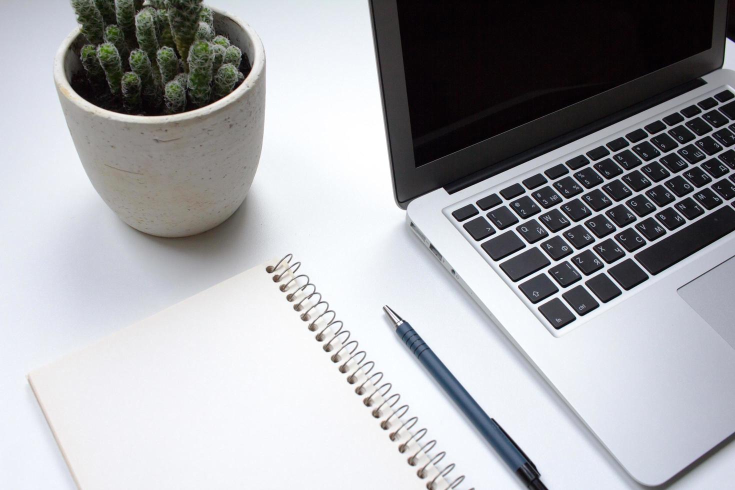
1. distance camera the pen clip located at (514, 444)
Measured from the camera, the pen clip located at (514, 444) is 474 millimeters away.
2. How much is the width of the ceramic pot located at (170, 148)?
To fit around the ceramic pot located at (170, 148), the fingers should spread 112 millimeters.
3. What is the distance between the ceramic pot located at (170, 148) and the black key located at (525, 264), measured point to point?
The black key located at (525, 264) lies at a distance from the ceramic pot located at (170, 148) of about 190 millimeters.
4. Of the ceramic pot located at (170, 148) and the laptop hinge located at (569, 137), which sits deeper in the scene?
Of the two, the ceramic pot located at (170, 148) and the laptop hinge located at (569, 137), the farther is the laptop hinge.
